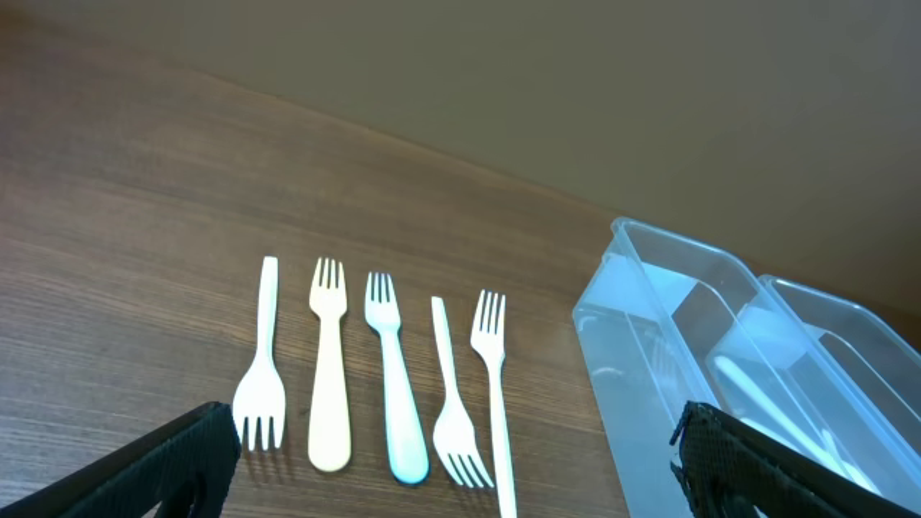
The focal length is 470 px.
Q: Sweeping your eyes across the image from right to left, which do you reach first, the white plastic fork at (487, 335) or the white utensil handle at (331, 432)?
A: The white plastic fork.
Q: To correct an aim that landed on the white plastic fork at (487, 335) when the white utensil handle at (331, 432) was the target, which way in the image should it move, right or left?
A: Left.
